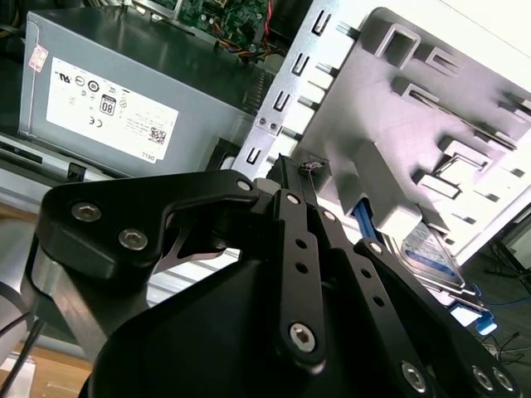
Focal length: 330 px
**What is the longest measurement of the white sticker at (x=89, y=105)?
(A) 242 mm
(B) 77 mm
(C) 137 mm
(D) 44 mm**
B

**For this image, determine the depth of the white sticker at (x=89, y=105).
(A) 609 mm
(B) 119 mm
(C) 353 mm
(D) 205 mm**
D

